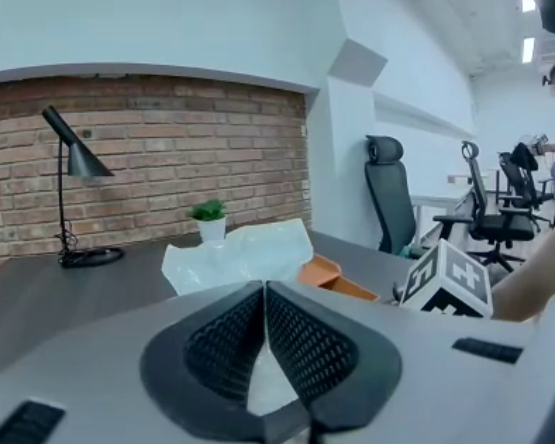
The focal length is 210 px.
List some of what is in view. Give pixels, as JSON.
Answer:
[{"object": "wad", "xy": [237, 250]}]

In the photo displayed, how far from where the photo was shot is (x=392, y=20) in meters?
1.39

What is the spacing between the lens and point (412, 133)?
6.464 feet

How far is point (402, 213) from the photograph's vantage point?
117.7cm

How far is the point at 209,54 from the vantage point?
0.65 meters

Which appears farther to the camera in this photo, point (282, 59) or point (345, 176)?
point (345, 176)

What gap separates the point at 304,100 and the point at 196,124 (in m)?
0.66

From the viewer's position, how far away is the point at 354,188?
1.15 m

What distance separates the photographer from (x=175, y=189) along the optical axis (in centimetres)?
84.1

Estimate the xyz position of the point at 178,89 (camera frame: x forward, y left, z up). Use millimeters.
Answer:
(739, 432, 552)

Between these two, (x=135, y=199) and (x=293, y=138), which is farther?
(x=293, y=138)

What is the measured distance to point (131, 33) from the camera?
1.574 feet

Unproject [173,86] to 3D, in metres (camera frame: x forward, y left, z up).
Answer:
(0.726, 0.449, 0.560)

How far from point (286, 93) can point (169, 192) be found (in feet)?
2.65

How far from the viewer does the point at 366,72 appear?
100.4cm

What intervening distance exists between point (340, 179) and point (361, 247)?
503 millimetres

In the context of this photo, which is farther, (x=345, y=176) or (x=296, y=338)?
(x=345, y=176)

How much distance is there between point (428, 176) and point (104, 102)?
3179mm
